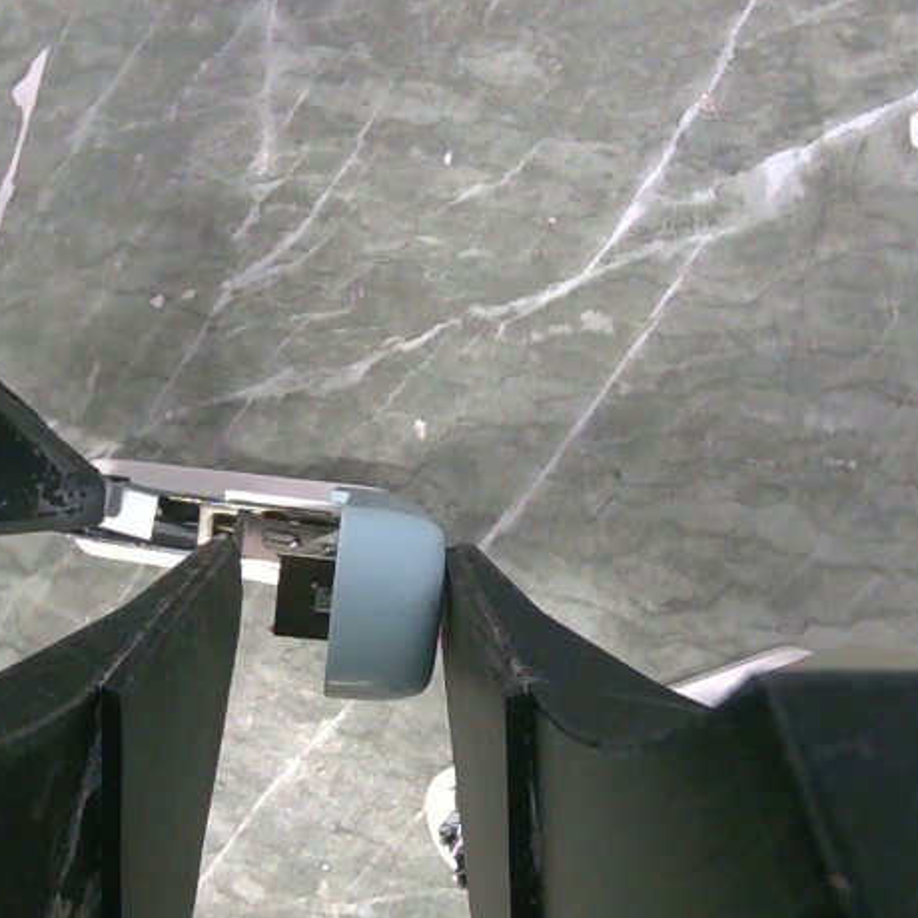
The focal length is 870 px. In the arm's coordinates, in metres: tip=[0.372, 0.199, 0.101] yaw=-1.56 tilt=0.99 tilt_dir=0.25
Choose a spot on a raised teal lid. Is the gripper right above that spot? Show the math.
Raised teal lid: at (384, 599)
Where the gripper would land: (468, 548)
Offset right in the image ≈ 0.014 m (as if seen from straight overhead; perspective puts the point's pixel left of the landing spot)
Offset up in the image ≈ -0.005 m
Image right, in the arm's axes = (cos(yaw), sin(yaw)) = (cos(-1.56), sin(-1.56)) = (0.011, -1.000)
Image up, in the arm's axes = (-sin(yaw), cos(yaw)) = (1.000, 0.011)
Move = offset right × image right + offset up × image up = 0.014 × (0.011, -1.000) + (-0.005) × (1.000, 0.011) = (-0.005, -0.014) m
Target = tip + move = (0.372, 0.199) + (-0.005, -0.014) = (0.367, 0.185) m
Length of the move = √((-0.005)² + (-0.014)²) = 0.015 m
Lined up (within 0.02 m)? 0.015 < 0.02, so yes
